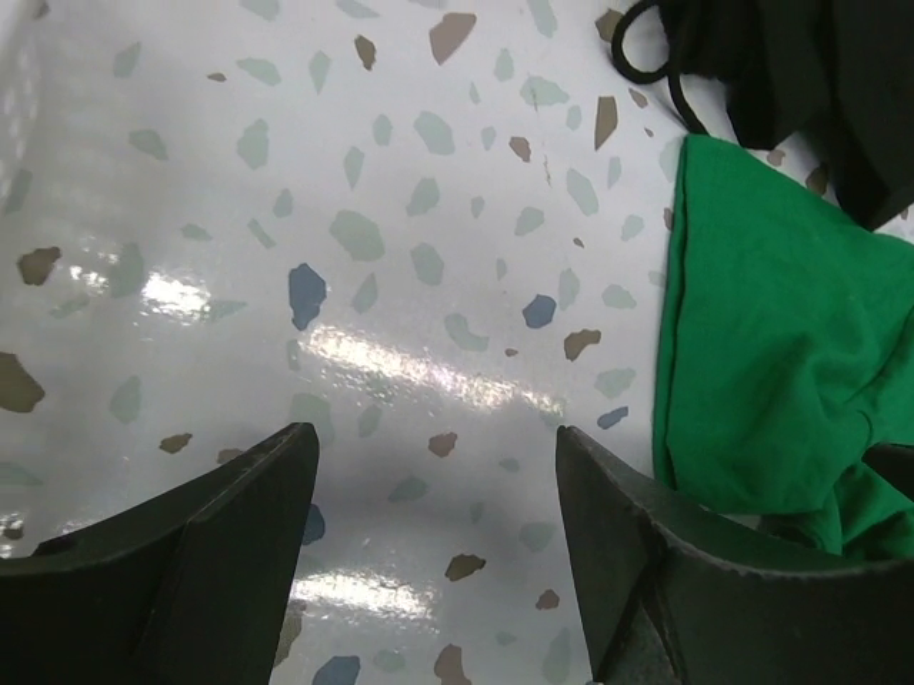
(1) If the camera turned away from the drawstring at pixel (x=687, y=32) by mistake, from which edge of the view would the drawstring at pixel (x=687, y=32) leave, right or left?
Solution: Right
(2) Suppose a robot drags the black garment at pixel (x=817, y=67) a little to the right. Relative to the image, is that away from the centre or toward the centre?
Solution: Away from the centre
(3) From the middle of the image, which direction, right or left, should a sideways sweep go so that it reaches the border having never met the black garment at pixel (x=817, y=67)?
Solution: Left
